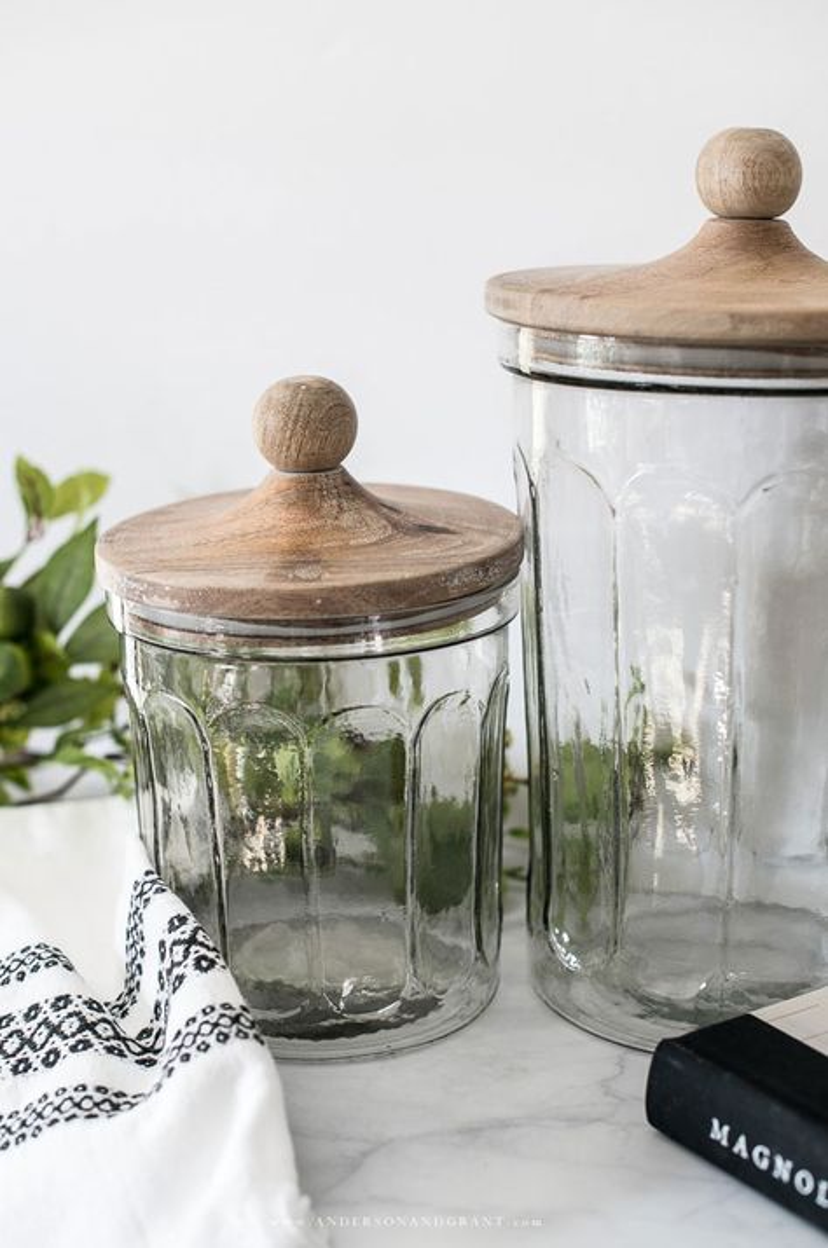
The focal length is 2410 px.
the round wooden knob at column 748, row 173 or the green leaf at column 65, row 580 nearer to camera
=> The round wooden knob.
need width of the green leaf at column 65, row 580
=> 0.023 meters.
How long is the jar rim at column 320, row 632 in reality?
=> 0.128 meters.
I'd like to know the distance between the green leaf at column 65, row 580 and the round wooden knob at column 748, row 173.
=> 0.413 meters.
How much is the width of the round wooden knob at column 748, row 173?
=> 0.035 meters.
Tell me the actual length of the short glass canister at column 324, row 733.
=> 0.234 meters.
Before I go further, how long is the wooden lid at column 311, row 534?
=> 0.140 meters.
